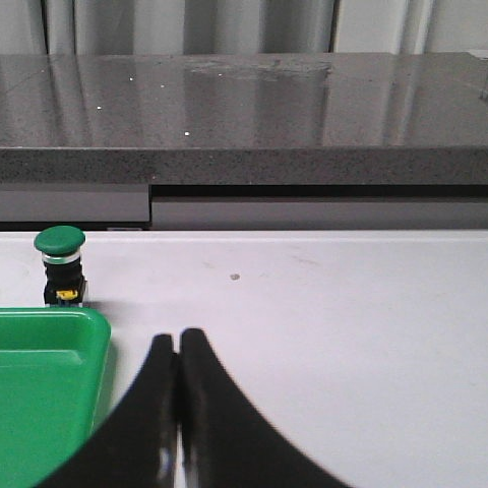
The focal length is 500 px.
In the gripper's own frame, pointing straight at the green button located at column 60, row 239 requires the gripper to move down.
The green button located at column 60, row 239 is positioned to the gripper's left.
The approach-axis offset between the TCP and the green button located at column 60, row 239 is 0.258 m.
